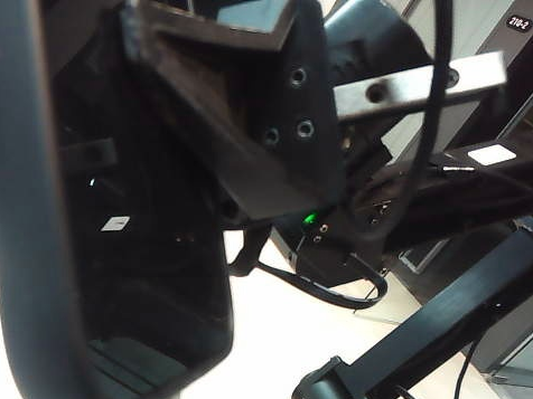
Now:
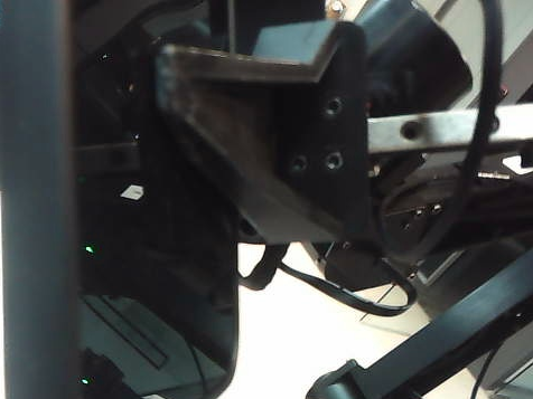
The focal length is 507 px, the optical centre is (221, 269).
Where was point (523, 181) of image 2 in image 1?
[487, 172]
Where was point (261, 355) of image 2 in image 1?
[249, 357]
